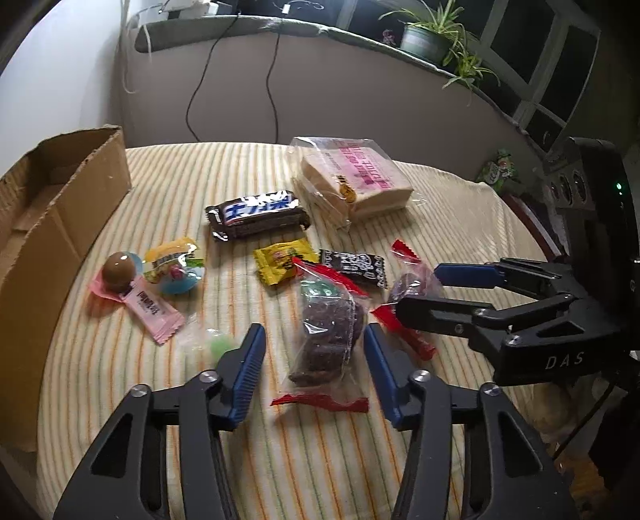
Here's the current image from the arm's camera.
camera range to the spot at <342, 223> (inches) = 7.7
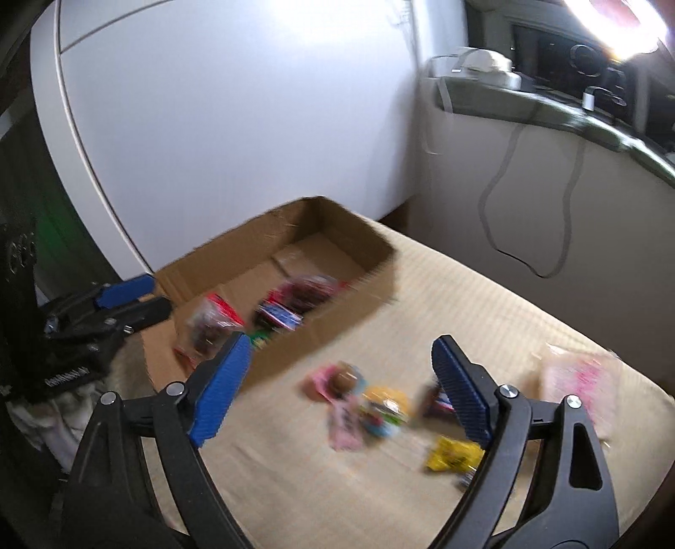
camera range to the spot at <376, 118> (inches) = 17.6
